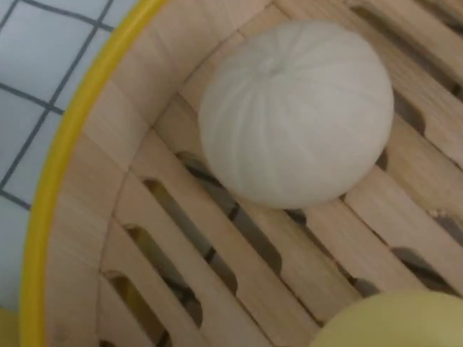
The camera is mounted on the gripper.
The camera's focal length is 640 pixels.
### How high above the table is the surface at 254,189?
1.9 in.

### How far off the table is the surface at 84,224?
1.7 in.

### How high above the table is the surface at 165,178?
1.0 in.

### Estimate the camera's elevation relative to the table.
8.0 in.

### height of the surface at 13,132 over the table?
0.0 in.

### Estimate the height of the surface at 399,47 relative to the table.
0.9 in.

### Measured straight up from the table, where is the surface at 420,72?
1.0 in.

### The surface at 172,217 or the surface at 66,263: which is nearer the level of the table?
The surface at 172,217.

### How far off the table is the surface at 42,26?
0.0 in.

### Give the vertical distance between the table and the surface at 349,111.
2.2 in.

